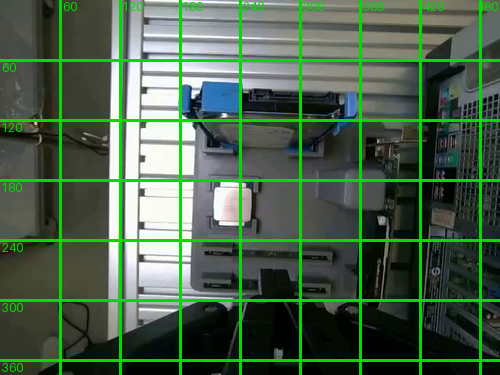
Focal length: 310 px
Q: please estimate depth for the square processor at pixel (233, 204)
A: 34.2 cm.
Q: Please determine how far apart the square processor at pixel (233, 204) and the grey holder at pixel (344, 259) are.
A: 14.3 cm.
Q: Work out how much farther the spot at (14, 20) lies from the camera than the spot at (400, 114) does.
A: 71.7 cm.
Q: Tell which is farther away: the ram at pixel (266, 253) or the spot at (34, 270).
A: The spot at (34, 270).
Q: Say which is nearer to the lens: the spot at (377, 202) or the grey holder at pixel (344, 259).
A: The spot at (377, 202).
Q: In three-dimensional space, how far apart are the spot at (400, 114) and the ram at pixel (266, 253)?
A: 22.5 cm.
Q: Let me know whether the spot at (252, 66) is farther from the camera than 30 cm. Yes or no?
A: Yes.
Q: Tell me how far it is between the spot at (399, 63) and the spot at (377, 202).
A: 22.6 cm.
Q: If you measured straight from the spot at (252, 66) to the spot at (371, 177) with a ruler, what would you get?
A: 21.6 cm.
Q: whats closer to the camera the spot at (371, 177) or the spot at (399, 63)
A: The spot at (371, 177).
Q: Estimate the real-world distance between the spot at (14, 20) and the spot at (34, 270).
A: 95.0 cm.
